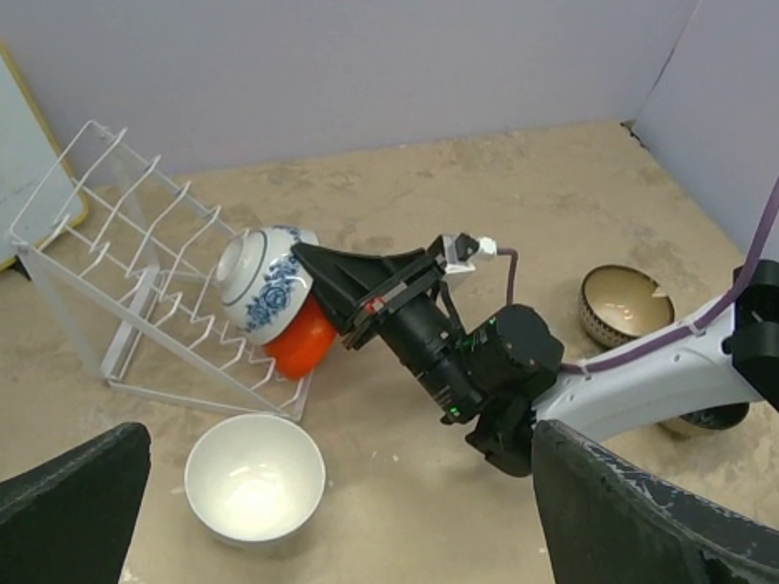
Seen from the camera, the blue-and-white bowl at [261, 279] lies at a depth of 55.0 centimeters.
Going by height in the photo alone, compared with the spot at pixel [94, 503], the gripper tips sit higher.
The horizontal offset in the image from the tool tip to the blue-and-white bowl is 8.7 centimeters to the left.
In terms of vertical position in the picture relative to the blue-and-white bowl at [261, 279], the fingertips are further down.
